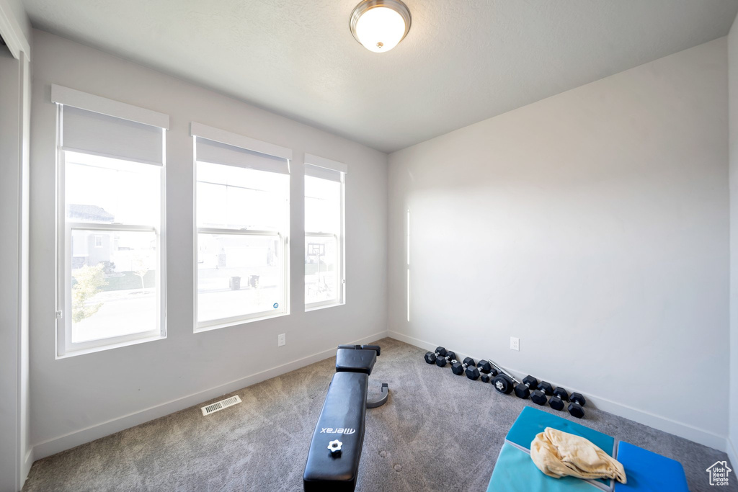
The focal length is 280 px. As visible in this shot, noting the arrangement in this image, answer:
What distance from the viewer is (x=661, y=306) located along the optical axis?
2.09 meters

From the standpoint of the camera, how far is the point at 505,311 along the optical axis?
9.60ft

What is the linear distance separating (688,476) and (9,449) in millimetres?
3879

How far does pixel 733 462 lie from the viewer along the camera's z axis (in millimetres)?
1734

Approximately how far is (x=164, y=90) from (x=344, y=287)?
2.61 meters

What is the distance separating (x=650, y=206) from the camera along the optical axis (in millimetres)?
2145

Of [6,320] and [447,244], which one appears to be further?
[447,244]

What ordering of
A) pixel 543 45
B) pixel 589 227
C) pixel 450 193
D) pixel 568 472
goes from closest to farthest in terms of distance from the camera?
pixel 568 472, pixel 543 45, pixel 589 227, pixel 450 193

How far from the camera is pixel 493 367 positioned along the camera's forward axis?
9.66ft

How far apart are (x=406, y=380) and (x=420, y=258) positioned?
1.53 metres

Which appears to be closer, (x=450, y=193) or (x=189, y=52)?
(x=189, y=52)

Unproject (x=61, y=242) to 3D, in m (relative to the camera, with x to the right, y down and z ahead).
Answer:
(-2.09, -0.02, 1.90)

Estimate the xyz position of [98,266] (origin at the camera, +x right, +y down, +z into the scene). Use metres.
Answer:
(-1.98, 0.15, 2.05)

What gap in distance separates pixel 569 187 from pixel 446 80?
146cm

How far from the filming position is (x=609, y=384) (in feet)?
7.55

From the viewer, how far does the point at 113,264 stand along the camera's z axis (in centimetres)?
211

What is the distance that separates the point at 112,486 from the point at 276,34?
293cm

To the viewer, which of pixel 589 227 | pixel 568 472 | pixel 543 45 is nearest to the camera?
pixel 568 472

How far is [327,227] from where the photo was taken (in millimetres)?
3498

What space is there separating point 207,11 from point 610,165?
3126mm

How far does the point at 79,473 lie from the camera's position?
5.53ft

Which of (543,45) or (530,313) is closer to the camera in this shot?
(543,45)

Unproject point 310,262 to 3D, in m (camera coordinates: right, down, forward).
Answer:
(-0.69, 0.20, 3.30)
